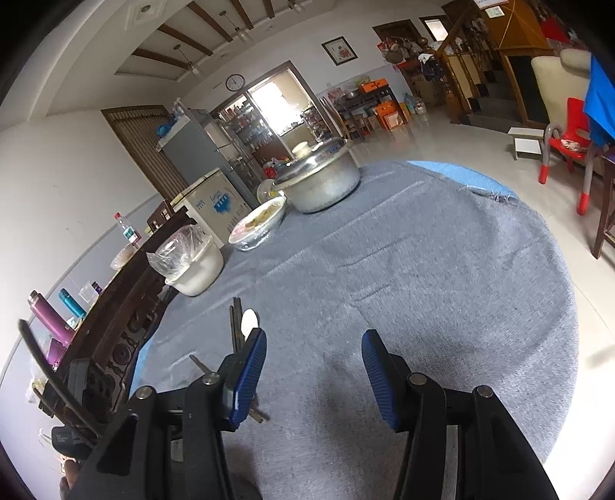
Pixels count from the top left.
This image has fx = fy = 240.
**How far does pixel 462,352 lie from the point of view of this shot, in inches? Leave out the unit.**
6.1

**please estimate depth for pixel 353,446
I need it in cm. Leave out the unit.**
14.8

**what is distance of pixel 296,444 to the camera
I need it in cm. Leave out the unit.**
17.1

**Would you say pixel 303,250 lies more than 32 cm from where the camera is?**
yes

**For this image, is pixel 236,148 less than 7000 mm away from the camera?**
yes

